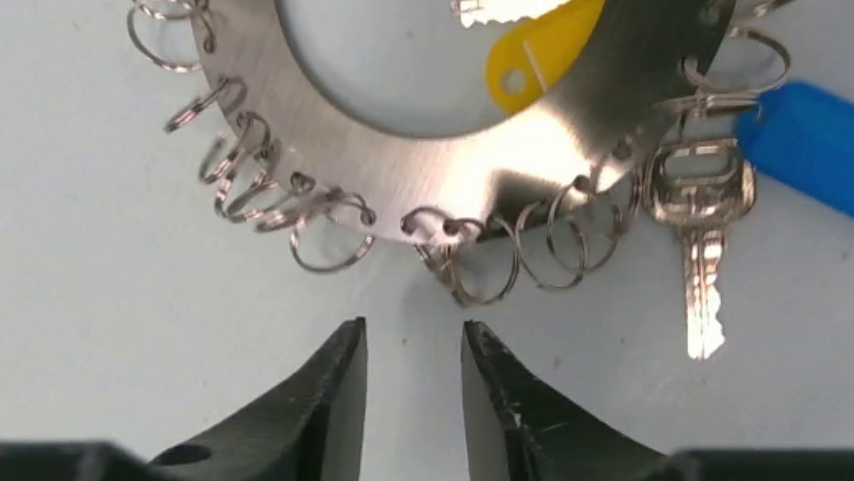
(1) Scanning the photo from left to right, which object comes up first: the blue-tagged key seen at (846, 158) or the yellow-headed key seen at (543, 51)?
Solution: The yellow-headed key
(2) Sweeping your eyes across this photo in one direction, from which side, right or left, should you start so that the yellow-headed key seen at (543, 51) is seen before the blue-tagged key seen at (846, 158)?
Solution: Left
